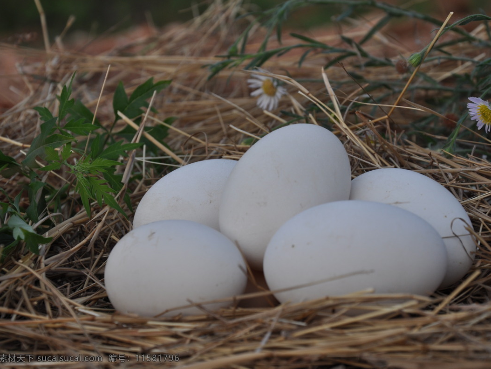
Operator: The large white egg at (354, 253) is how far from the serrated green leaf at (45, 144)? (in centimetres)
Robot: 16.8 centimetres.
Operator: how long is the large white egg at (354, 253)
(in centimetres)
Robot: 7.6 centimetres.
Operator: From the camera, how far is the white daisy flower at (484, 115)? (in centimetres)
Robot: 39.0 centimetres.
